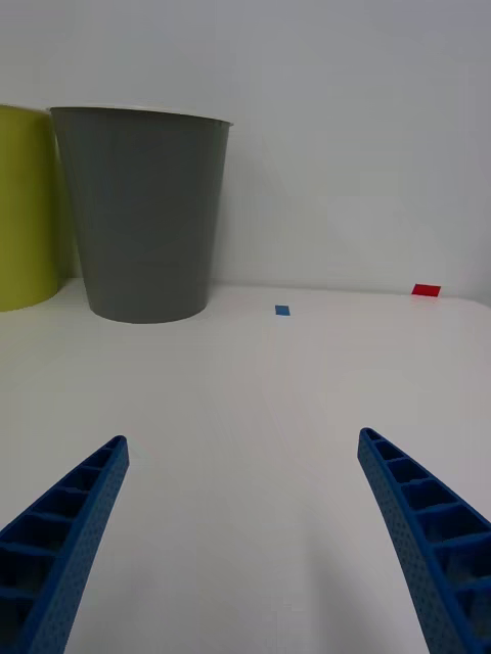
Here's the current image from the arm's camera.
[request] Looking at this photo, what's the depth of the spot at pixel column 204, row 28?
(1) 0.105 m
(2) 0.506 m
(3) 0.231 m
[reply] 2
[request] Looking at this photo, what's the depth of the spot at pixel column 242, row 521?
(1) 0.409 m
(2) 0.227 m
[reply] 2
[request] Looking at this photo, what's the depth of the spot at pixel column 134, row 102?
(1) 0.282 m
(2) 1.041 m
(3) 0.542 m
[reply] 3
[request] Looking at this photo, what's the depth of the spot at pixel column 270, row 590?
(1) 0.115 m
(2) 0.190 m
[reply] 2
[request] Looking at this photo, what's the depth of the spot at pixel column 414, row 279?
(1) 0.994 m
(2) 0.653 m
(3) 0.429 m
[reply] 2
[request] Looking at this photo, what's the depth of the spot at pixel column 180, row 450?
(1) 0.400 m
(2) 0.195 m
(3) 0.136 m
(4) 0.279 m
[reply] 4
